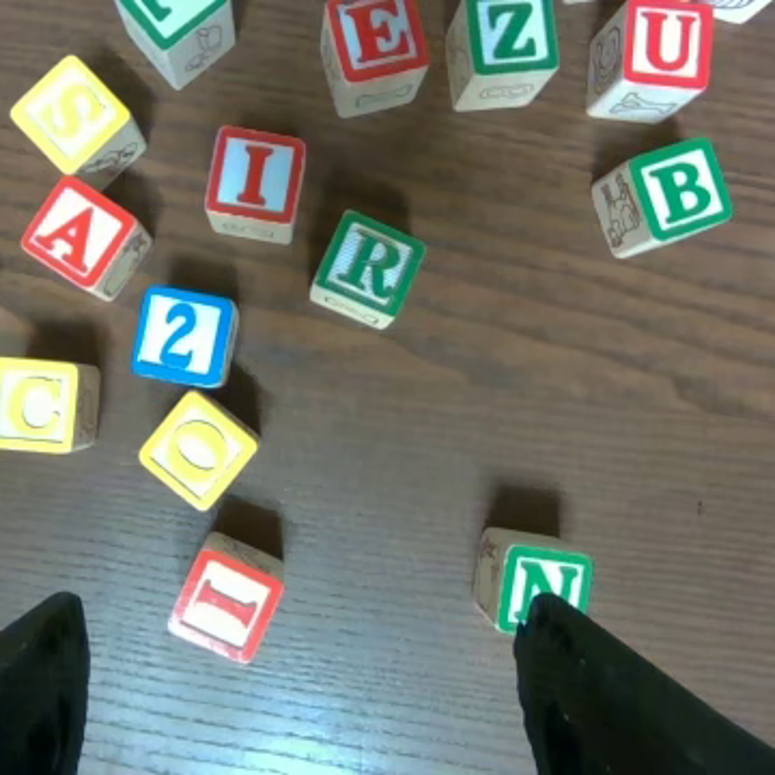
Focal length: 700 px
**A tight bounding box around the yellow block at 199,448 must grow to also include the cube at 664,201. Which side edge has to be pushed outward, the right or left one?**
right

**If a vertical line through the gripper splits the frame and I delete the piece lacking the cube at 664,201, is it the left or right piece that gets deleted?**
left

**Going from the top of the image toward the bottom, which do you get to later: the yellow block at 199,448 or the cube at 664,201?**
the yellow block

**With a gradient filter shading the lower part of the frame, which of the cube at 664,201 or the yellow block at 199,448 receives heavier shading?**
the yellow block

